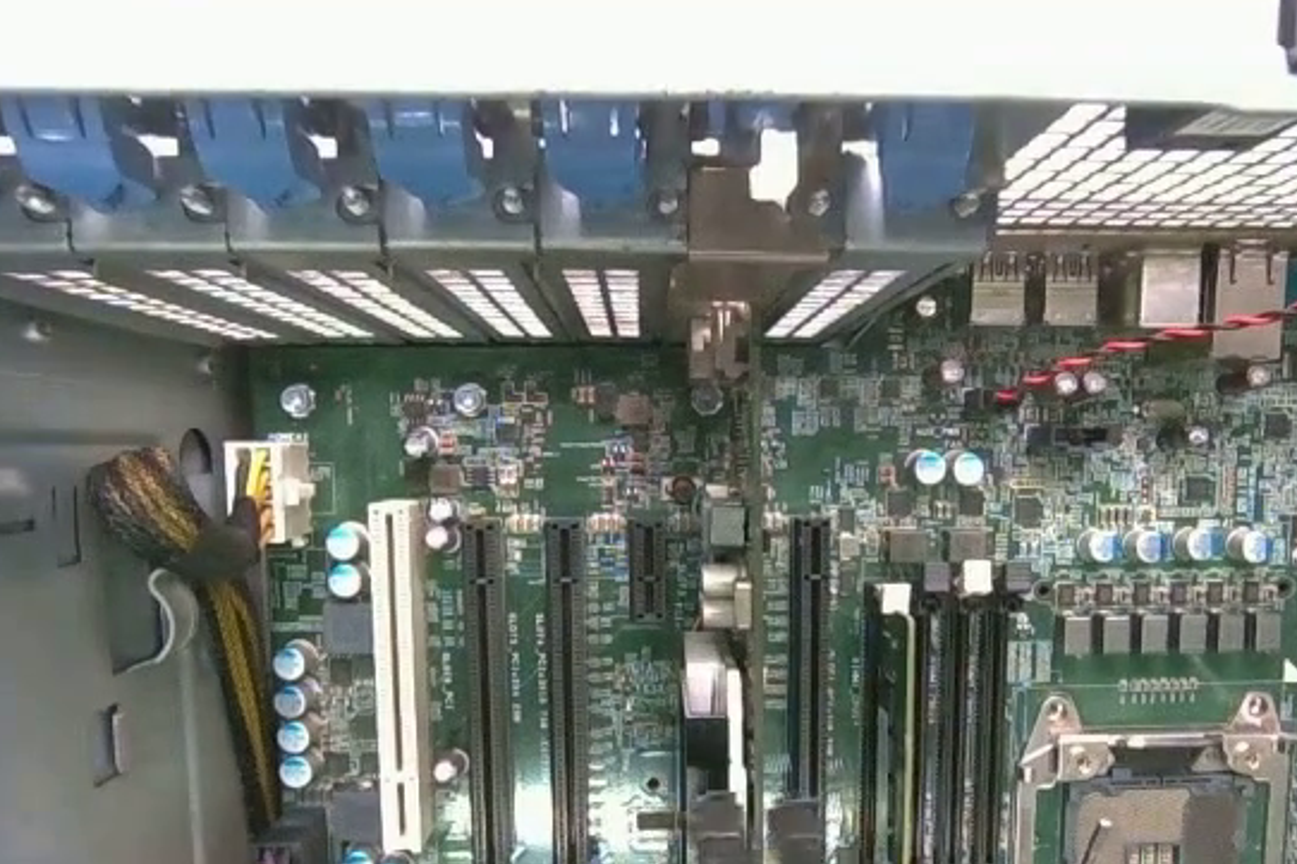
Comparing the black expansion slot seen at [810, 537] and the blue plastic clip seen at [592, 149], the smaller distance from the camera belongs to the blue plastic clip.
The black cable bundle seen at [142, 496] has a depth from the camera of 16.5 cm.
